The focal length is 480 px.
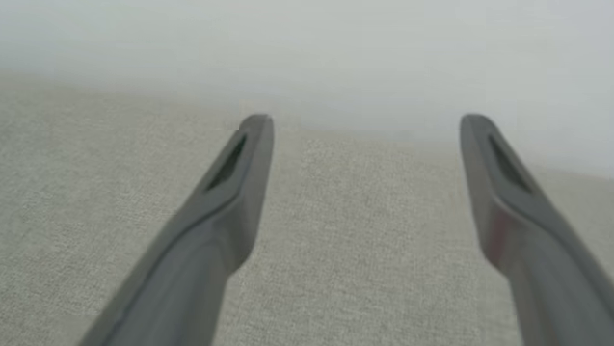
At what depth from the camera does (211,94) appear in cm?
69.2

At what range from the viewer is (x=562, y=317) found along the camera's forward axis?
6.5 cm

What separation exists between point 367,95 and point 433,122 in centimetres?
9.7

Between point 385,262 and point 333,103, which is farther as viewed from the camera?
point 333,103

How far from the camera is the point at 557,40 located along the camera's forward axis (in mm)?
512

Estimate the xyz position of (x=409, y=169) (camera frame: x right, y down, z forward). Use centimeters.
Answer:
(9.7, -0.4, 44.5)

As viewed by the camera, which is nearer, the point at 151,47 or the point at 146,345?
the point at 146,345

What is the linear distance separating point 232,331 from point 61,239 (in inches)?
5.78

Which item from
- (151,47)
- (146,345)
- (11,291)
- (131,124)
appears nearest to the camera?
(146,345)

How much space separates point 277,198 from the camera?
39.8 cm

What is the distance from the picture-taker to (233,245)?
0.088 metres

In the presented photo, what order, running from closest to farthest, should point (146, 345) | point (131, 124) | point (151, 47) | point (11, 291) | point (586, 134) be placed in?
point (146, 345) → point (11, 291) → point (131, 124) → point (586, 134) → point (151, 47)

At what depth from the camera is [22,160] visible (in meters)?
0.426

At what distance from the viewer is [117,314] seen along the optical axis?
6.9 cm

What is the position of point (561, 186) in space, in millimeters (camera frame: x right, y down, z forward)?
(244, 14, 434)

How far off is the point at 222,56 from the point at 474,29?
338 mm

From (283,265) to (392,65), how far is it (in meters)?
0.340

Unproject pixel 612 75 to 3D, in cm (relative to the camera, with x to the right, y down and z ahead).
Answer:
(36.7, -11.4, 51.9)

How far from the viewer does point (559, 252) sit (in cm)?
7.0

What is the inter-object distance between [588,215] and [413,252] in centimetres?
17.5

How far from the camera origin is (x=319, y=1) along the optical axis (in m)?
0.564

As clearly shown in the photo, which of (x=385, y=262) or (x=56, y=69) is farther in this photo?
(x=56, y=69)
